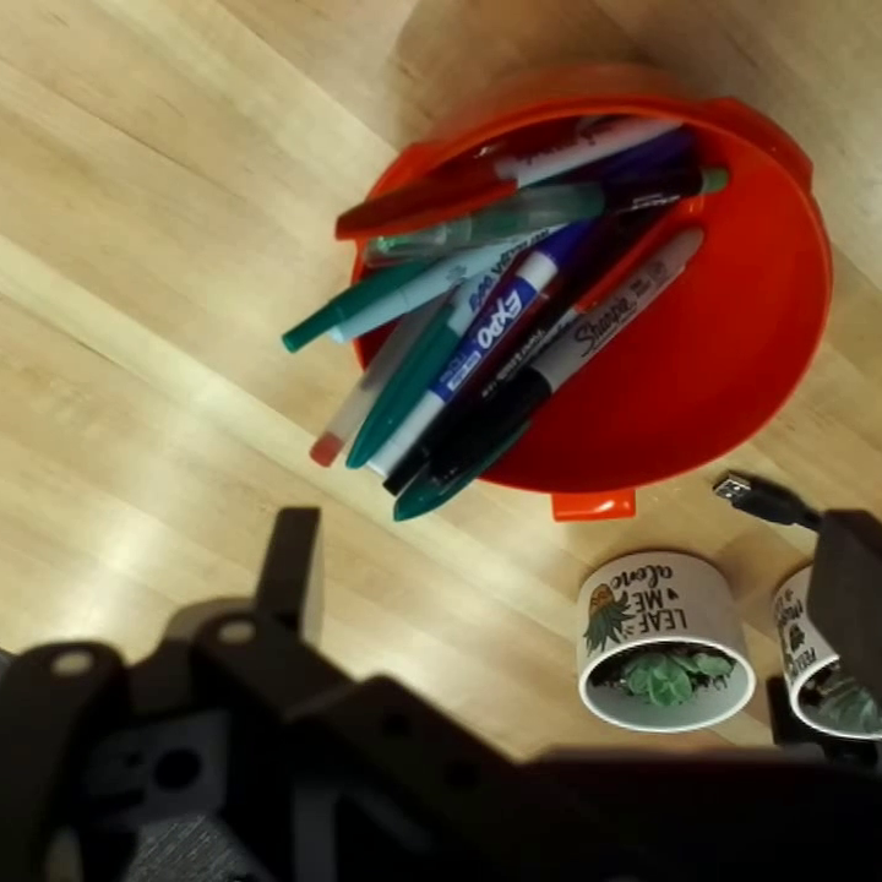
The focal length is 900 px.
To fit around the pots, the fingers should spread 7.5 cm.
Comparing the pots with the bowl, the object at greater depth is the pots.
